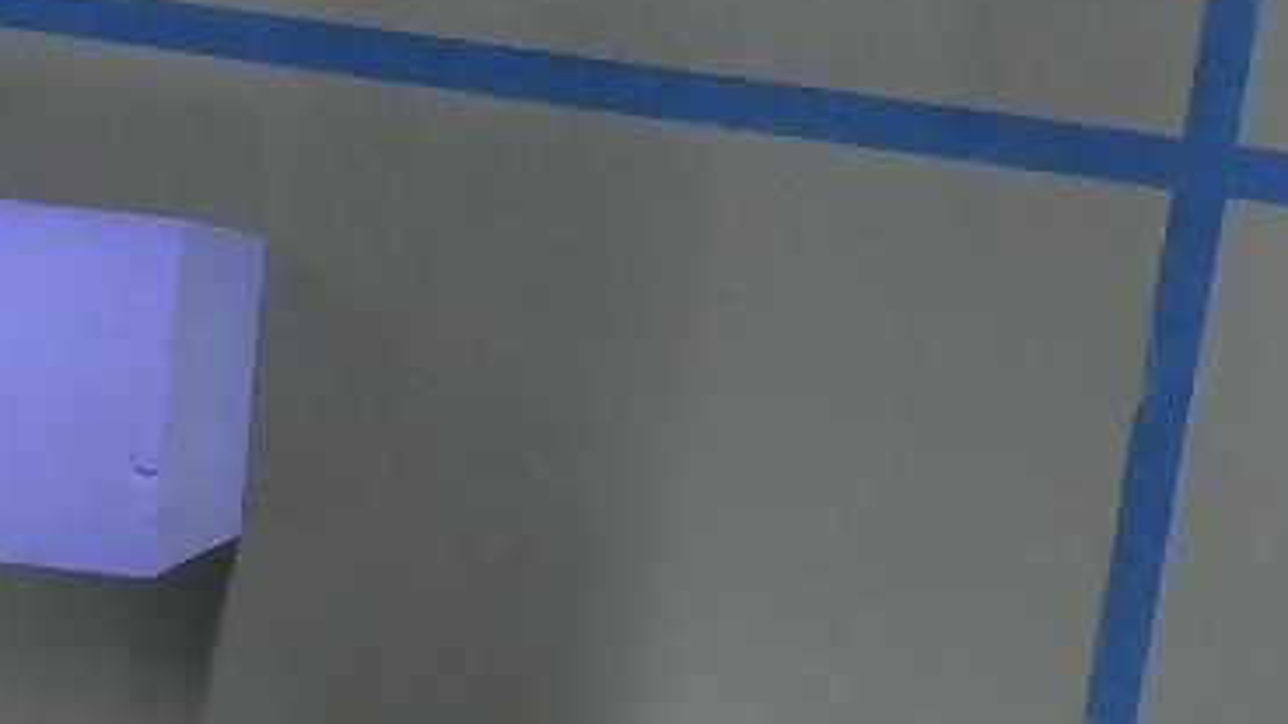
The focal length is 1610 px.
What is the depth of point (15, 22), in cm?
33.3
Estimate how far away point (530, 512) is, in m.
0.327
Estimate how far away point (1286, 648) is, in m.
0.315
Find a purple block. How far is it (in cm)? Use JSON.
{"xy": [29, 400], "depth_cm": 27.2}
